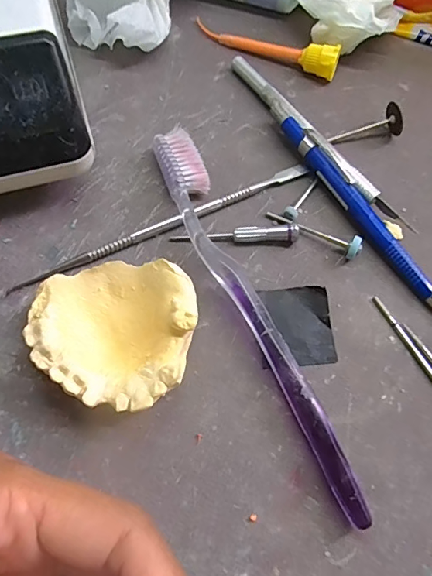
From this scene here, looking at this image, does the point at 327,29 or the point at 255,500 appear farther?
the point at 327,29

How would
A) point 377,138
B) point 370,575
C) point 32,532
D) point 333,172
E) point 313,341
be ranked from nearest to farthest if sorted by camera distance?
point 32,532
point 370,575
point 313,341
point 333,172
point 377,138

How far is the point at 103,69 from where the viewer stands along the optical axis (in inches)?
9.67

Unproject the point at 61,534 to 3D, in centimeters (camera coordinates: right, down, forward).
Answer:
(-4.0, 6.4, 11.4)

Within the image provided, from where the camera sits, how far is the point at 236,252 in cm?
20.4

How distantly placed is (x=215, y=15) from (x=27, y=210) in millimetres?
171

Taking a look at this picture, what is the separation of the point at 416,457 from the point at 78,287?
15.1 centimetres

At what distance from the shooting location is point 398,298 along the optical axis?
19.7cm

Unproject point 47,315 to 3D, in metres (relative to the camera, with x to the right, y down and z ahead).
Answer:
(-0.065, 0.011, 0.169)

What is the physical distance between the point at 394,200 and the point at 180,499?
6.72 inches

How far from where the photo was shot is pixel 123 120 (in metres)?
0.232

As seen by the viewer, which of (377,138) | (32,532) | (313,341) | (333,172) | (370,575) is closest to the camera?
(32,532)

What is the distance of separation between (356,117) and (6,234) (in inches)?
7.54

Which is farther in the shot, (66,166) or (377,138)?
(377,138)

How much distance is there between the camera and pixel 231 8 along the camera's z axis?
0.272m

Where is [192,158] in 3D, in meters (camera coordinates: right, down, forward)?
(-0.011, -0.063, 0.210)

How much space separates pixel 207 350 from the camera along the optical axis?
0.184 meters

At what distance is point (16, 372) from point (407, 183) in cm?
20.5

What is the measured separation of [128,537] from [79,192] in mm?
154

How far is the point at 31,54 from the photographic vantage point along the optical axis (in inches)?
6.21

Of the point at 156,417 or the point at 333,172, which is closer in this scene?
the point at 156,417

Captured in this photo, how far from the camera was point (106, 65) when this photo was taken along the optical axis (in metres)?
0.247

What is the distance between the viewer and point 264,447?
169 mm
